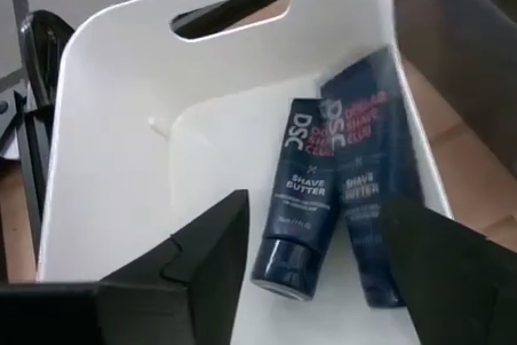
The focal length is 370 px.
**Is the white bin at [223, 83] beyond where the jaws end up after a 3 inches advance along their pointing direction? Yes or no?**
yes

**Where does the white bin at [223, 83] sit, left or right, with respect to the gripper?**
left

